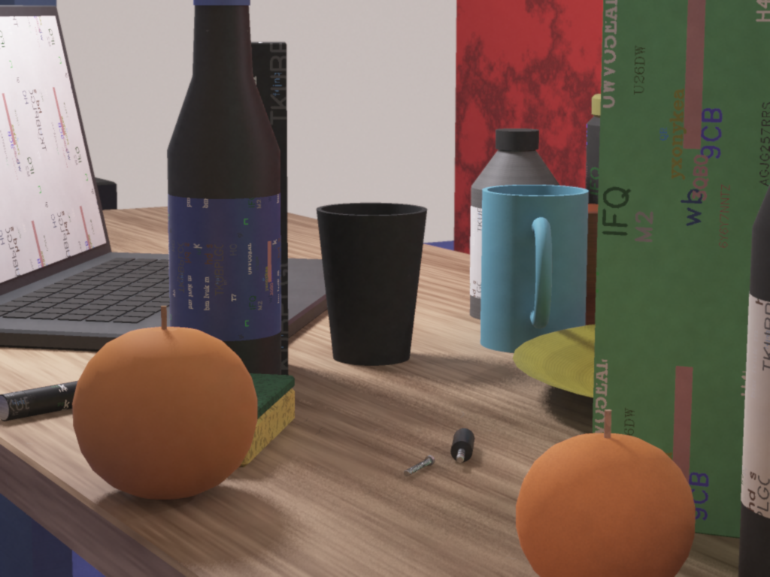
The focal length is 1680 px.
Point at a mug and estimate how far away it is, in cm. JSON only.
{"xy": [532, 262], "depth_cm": 104.0}
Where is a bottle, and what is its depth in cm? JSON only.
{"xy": [225, 196], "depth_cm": 87.1}
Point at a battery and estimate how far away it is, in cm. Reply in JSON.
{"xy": [37, 401], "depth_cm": 88.1}
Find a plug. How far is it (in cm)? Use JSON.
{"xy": [462, 445], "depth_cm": 79.9}
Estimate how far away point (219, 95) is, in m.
0.873
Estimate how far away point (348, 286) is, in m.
1.004
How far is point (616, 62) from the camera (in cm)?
67.5
